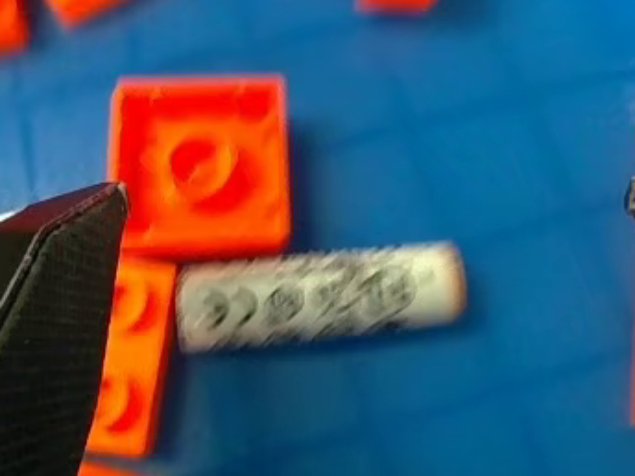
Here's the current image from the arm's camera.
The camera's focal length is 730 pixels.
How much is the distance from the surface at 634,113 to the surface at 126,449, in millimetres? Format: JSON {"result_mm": 122}
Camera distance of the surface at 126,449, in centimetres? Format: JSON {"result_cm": 12}
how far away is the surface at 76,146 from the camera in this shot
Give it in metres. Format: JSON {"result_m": 0.14}
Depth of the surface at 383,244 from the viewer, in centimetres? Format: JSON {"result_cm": 14}
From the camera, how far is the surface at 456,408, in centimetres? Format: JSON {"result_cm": 13}
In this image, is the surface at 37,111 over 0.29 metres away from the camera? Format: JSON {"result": false}
